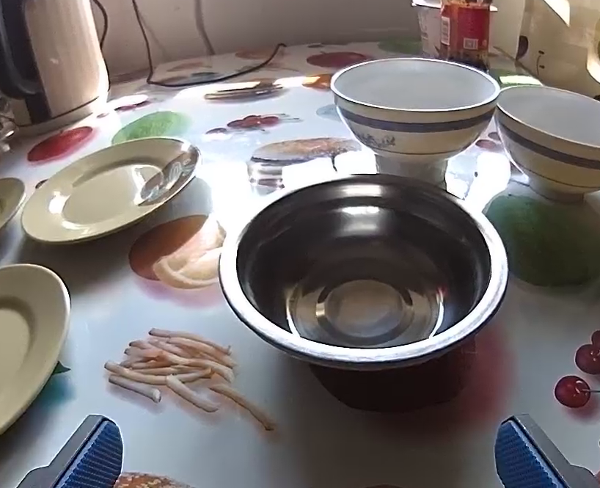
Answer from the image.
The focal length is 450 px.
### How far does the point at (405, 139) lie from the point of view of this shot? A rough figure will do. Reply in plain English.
The camera sees the point at (405, 139) at a depth of 25 centimetres.

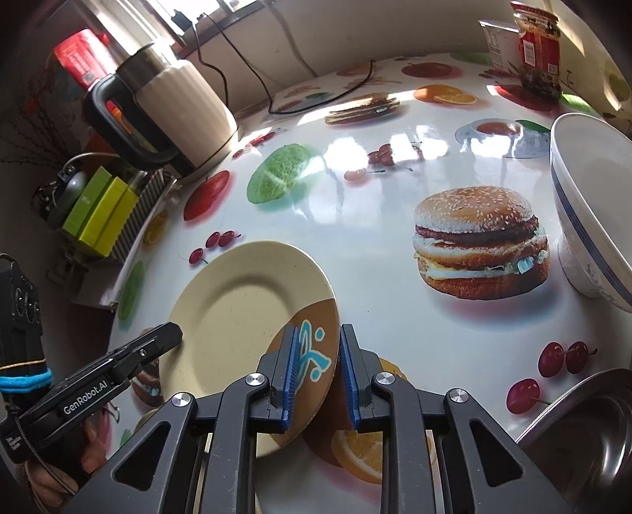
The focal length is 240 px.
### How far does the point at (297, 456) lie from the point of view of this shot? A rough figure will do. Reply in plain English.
The camera sees the point at (297, 456) at a depth of 11 centimetres.

